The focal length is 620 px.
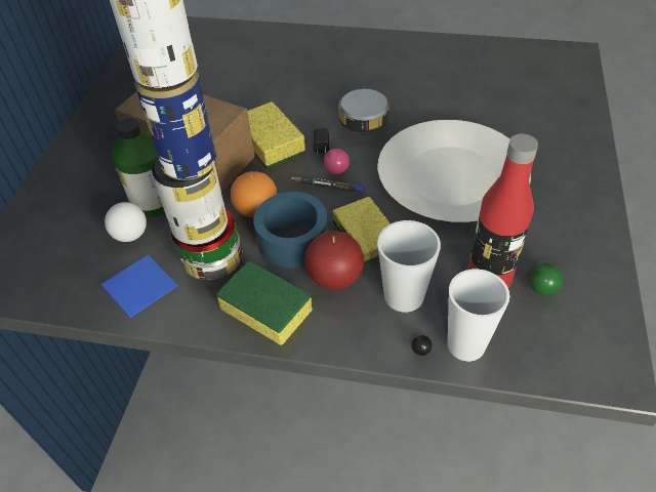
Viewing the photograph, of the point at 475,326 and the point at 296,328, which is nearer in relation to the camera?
the point at 475,326

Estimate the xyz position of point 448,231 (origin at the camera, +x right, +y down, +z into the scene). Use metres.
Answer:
(0.173, -0.021, 0.897)

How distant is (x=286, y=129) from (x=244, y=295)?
1.080ft

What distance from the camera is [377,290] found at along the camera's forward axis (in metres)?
0.833

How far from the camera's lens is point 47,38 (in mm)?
1021

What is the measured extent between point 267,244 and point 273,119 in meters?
0.273

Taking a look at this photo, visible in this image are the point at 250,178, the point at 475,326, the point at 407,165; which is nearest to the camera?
the point at 475,326

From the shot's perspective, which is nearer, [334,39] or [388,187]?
[388,187]

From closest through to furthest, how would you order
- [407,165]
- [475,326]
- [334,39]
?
[475,326] → [407,165] → [334,39]

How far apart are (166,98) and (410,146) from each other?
47.6 centimetres

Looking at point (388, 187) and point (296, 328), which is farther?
point (388, 187)

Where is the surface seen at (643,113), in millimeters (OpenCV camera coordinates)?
(1067, -450, 2113)

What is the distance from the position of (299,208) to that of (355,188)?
0.336 feet

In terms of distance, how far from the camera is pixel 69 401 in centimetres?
121.7

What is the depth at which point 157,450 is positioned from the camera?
55.17 inches

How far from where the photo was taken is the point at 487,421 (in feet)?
4.647

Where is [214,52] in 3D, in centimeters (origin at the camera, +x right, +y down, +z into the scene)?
(-22.2, -38.0, 122.6)

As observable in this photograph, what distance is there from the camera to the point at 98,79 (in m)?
1.181

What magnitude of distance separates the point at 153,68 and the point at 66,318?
38.4 centimetres

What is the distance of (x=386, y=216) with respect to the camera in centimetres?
92.0

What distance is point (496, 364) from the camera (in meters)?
0.754

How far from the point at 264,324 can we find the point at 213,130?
31.6 centimetres

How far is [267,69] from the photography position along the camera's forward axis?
3.878 feet
